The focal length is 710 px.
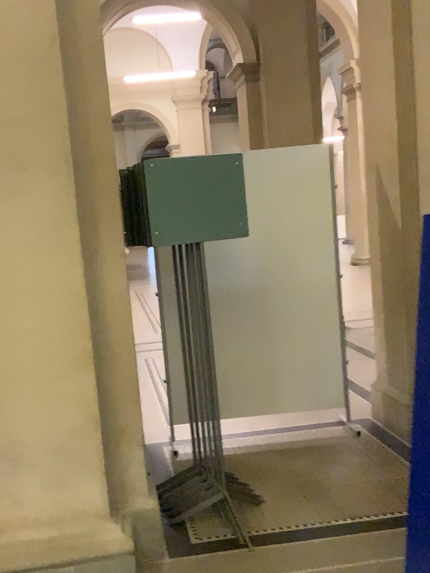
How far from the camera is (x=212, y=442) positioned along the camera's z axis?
12.3 ft

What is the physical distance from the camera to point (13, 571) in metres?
2.87

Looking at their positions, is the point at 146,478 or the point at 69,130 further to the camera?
the point at 146,478

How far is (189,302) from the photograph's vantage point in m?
3.54

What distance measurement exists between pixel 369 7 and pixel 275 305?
79.5 inches

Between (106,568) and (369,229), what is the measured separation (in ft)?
9.50

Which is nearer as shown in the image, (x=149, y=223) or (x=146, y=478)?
(x=149, y=223)

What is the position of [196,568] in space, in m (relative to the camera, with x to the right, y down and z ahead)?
(-0.08, 1.23, 3.05)

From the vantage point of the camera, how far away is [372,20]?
15.3 feet

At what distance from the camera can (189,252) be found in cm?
348

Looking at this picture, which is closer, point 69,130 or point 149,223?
point 69,130

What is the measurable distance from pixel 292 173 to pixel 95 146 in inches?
79.6

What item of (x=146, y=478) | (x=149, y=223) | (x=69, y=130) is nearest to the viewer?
(x=69, y=130)

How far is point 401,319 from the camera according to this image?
4499mm

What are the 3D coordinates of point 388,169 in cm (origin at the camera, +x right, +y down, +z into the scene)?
(110, -74, 458)

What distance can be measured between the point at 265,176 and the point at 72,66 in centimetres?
209

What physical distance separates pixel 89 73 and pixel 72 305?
979 mm

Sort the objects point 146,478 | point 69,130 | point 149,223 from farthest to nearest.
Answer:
point 146,478, point 149,223, point 69,130

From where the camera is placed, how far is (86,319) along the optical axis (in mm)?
2984

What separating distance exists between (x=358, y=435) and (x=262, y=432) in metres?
0.64

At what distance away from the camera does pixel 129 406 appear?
3.18m

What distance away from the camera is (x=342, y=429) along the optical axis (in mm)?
4834

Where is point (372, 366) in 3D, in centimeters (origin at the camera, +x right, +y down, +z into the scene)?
(106, 54, 484)
